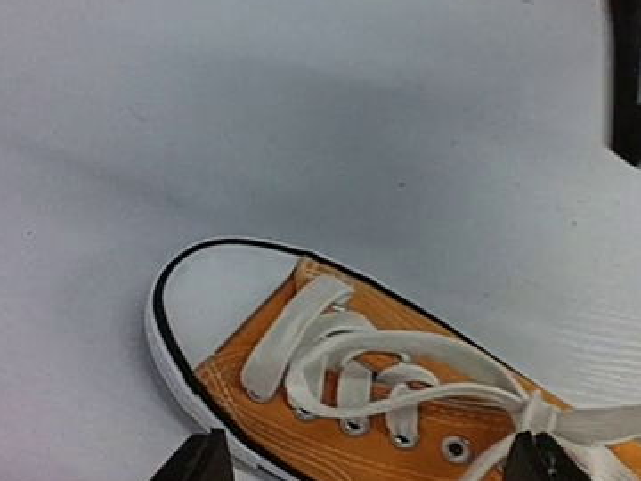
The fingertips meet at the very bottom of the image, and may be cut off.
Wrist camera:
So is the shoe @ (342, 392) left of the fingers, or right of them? left
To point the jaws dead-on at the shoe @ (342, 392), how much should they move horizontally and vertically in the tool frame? 11 millimeters to the left, 62 millimeters down
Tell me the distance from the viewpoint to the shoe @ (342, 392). 184 millimeters
